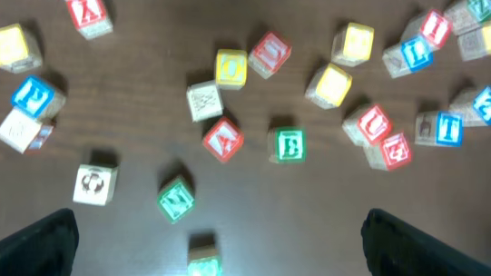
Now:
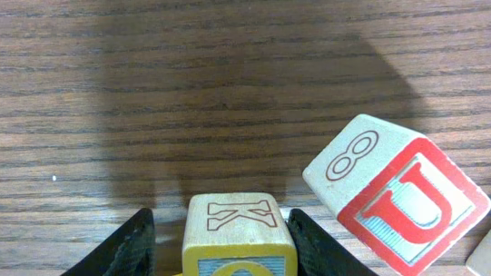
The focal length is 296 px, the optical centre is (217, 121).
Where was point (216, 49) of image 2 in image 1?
[222, 17]
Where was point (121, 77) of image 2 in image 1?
[193, 23]
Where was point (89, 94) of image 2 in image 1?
[183, 27]
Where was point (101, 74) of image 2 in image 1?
[187, 21]
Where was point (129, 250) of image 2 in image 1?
on the gripper
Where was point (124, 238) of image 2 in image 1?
on the gripper
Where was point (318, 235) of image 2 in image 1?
on the gripper
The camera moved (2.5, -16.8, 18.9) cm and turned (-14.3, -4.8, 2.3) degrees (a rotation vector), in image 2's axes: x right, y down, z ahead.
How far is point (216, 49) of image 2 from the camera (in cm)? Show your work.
Match in image 1: (222, 17)
Lens distortion: small
With the camera's turn undone = (222, 17) rotated by (14.3, 4.8, -2.3) degrees = (243, -78)
Shift in y = -78 - 49 = -127 px
Pixels from centre = -78 - 121 = -199 px
Depth = (focal length * move down - pixels from centre * move ahead) / shift = (296 * (-16.8) - (-199) * 18.9) / (-127) = (-4972.8 - (-3761.1)) / (-127) = -1211.7 / (-127) = 9.5 cm
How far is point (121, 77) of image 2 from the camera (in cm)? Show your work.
Match in image 1: (193, 23)
Lens distortion: small
With the camera's turn undone = (193, 23) rotated by (14.3, 4.8, -2.3) degrees = (211, -67)
Shift in y = -67 - 77 = -144 px
Pixels from centre = -67 - 121 = -188 px
Depth = (focal length * move down - pixels from centre * move ahead) / shift = (296 * (-16.8) - (-188) * 18.9) / (-144) = (-4972.8 - (-3553.2)) / (-144) = -1419.6 / (-144) = 9.9 cm
